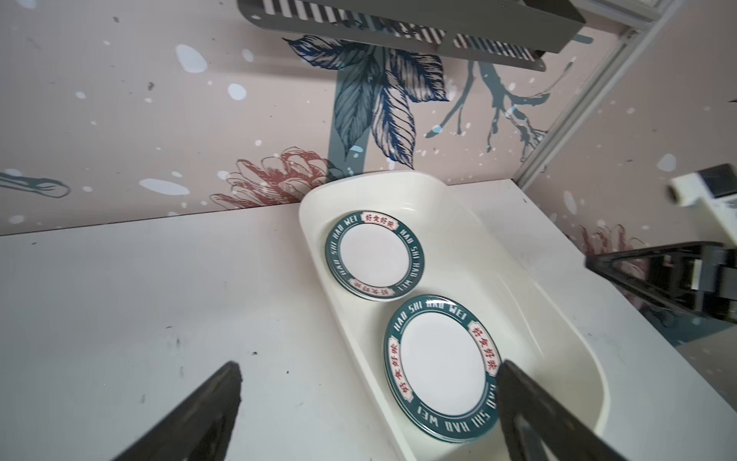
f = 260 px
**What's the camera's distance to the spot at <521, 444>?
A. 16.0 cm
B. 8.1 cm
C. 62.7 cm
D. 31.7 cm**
B

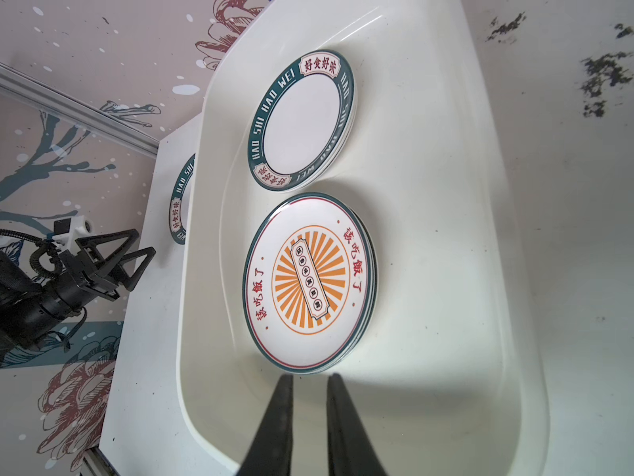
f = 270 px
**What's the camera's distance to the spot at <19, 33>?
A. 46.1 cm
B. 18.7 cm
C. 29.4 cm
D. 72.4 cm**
A

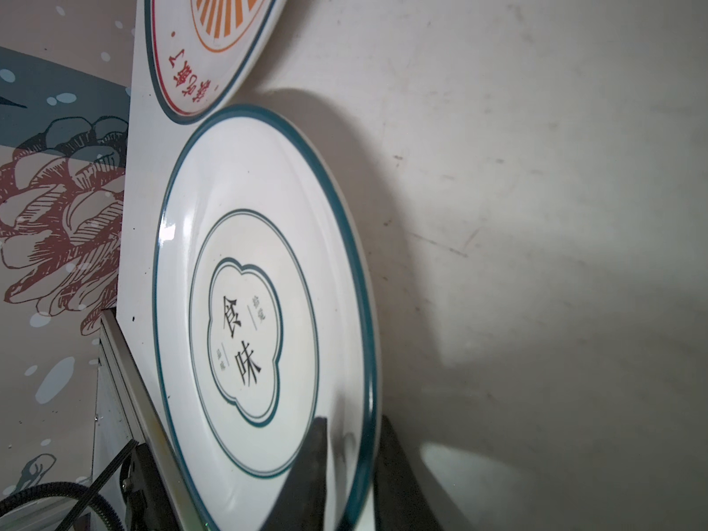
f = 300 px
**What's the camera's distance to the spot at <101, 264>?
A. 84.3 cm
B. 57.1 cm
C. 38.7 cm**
C

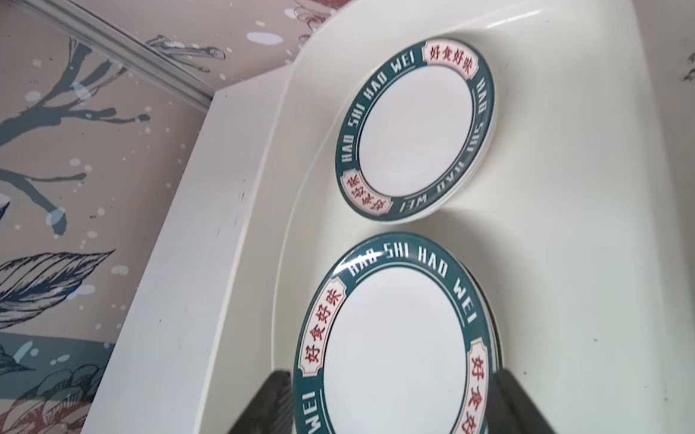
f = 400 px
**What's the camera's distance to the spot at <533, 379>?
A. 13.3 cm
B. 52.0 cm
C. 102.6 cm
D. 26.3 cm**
D

